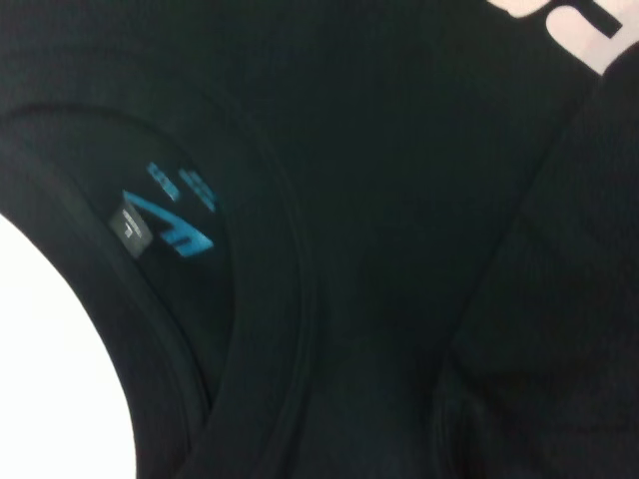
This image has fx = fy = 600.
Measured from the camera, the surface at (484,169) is 0.22 meters away.
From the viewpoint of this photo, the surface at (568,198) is 0.21 meters away.
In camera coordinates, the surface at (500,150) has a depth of 0.22 meters.
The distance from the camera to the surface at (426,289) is 0.21 meters.
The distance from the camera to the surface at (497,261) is 0.21 meters.
